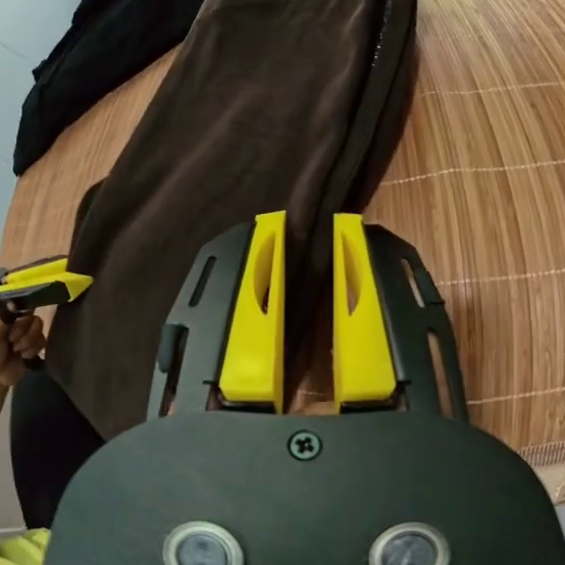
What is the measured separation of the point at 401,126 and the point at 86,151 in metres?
0.559

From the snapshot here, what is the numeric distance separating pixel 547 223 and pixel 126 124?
52.4cm

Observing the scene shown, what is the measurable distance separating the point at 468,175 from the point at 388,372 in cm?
14.8

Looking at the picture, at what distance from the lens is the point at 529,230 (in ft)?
0.406

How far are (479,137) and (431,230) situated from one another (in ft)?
0.251

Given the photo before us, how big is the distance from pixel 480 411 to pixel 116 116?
60.7 centimetres

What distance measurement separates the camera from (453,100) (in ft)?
0.493

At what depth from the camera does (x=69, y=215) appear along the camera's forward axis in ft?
1.362

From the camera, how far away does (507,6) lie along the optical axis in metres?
0.120

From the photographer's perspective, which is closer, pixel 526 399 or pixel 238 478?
pixel 238 478

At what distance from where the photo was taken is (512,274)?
0.420 ft

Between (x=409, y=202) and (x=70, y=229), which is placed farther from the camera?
(x=70, y=229)

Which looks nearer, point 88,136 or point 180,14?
point 180,14

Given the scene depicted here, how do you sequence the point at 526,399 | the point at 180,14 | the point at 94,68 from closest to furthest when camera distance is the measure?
1. the point at 526,399
2. the point at 180,14
3. the point at 94,68

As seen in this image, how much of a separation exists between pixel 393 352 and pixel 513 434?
13.3cm

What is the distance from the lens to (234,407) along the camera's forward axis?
2.69 inches

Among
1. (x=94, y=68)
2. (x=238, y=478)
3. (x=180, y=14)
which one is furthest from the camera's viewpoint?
(x=94, y=68)

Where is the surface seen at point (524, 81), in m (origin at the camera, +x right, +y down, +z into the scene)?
(0.179, -0.142, 0.122)

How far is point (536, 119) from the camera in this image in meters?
0.119

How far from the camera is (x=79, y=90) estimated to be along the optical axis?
0.441m

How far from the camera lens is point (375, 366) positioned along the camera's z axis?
68 millimetres

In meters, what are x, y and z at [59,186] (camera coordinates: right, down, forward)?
(-0.486, -0.179, 0.480)

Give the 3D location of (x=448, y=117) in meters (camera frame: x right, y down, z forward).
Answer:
(0.116, -0.112, 0.152)
